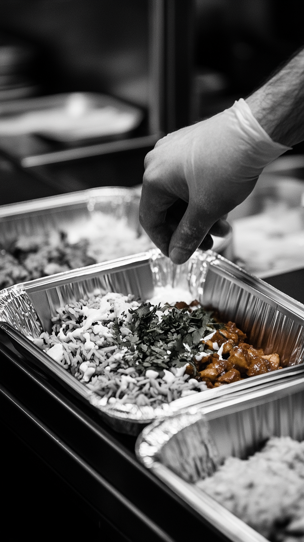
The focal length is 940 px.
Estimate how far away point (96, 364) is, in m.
0.84
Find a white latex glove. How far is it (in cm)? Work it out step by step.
Position in the image: (203, 178)
Endpoints: (152, 240), (253, 116)
Size in pixels = sqrt((253 - 152)**2 + (240 - 116)**2) = 160 px
True size ~ 14.0 cm
Depth = focal length * true size / size in pixels = 940 * 14.0 / 160 = 82.2 cm
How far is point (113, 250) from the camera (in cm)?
116.7
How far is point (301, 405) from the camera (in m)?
0.79
